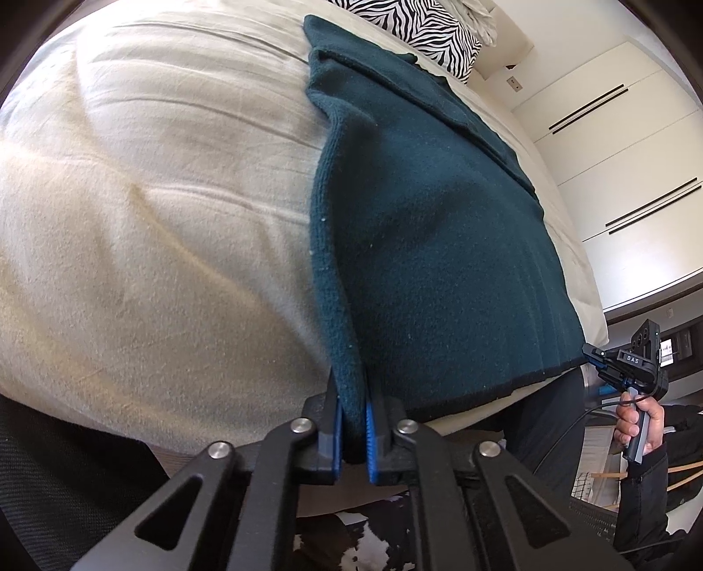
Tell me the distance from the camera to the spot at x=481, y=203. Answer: 236 mm
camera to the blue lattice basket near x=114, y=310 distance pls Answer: No blue lattice basket in view
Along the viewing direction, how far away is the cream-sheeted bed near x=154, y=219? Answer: 83 mm
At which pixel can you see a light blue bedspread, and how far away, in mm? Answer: Not visible
